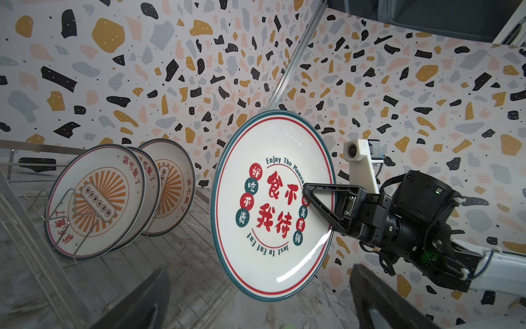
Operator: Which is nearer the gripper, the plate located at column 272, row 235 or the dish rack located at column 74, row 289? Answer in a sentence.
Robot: Between the dish rack and the plate located at column 272, row 235, the end effector is closest to the plate.
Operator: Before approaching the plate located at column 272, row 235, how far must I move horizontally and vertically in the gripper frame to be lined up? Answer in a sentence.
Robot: In the tool frame, pointing the fingers straight at the plate located at column 272, row 235 calls for a shift of 1.8 cm right and 7.3 cm down.
